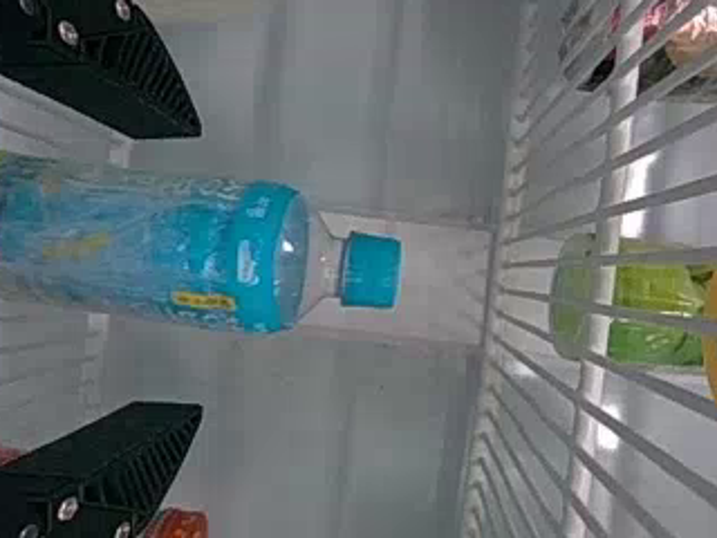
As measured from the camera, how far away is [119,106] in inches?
5.97

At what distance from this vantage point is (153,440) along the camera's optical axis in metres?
0.150

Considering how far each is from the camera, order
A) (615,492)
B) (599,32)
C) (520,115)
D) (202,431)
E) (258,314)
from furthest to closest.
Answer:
(202,431) → (520,115) → (599,32) → (258,314) → (615,492)

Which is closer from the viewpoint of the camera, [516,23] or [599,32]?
[599,32]

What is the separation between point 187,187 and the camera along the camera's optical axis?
7.60 inches

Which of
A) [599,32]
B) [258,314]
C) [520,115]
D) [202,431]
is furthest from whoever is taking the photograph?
[202,431]

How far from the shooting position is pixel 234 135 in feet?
1.224

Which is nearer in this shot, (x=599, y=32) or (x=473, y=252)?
(x=599, y=32)

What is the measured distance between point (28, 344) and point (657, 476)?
44.4cm

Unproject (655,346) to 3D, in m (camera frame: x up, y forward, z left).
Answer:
(-0.030, 0.181, -0.113)

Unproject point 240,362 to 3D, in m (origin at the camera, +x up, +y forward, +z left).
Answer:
(-0.071, 0.373, 0.089)

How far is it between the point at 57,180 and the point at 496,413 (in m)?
0.283

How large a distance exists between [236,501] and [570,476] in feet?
0.924

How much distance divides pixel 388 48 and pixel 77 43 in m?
0.282

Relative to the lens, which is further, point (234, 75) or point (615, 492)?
point (234, 75)

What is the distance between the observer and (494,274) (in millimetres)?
339

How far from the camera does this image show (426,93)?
0.360 metres

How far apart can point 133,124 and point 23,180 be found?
0.062 m

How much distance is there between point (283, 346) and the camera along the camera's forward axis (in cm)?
37.0

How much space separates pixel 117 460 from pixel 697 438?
0.392m

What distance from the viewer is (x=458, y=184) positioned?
0.360 meters

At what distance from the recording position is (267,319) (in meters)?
0.190

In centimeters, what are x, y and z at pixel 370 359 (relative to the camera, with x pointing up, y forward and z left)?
(-6.8, 36.6, -0.9)
